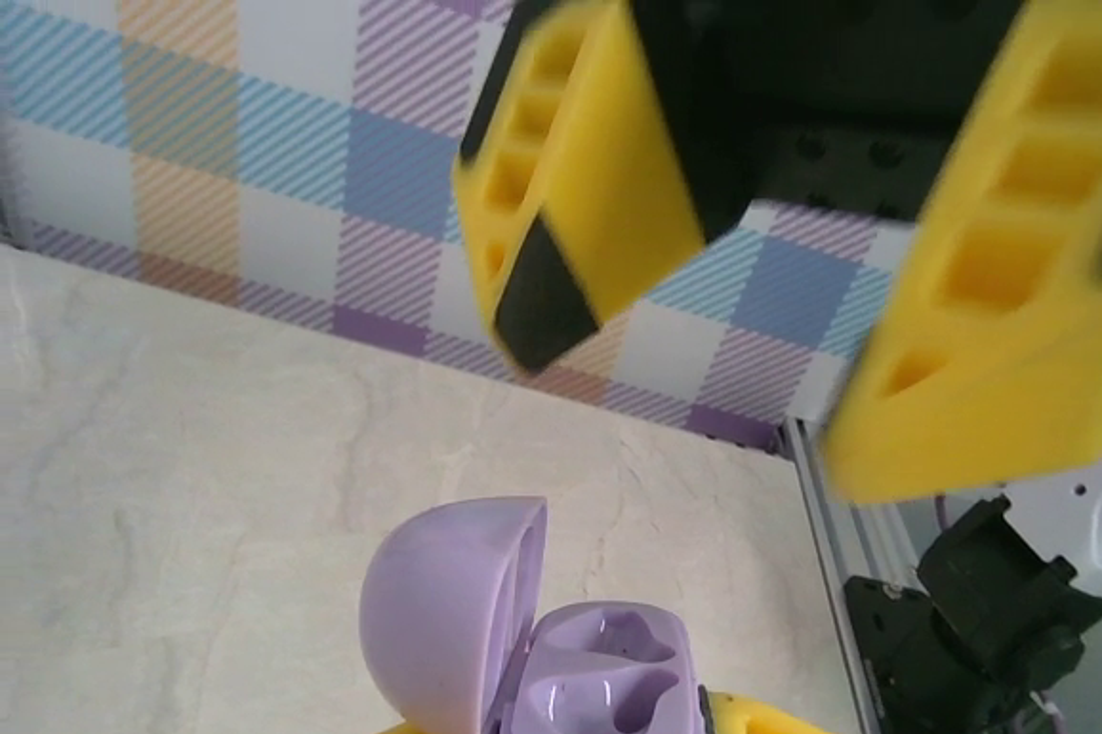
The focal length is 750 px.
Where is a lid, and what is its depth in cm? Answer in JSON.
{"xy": [450, 582], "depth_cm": 6.9}
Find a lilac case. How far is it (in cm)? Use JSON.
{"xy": [591, 694], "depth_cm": 7.6}
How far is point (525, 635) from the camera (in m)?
0.08
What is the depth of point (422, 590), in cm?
6.9
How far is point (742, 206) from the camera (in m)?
0.17
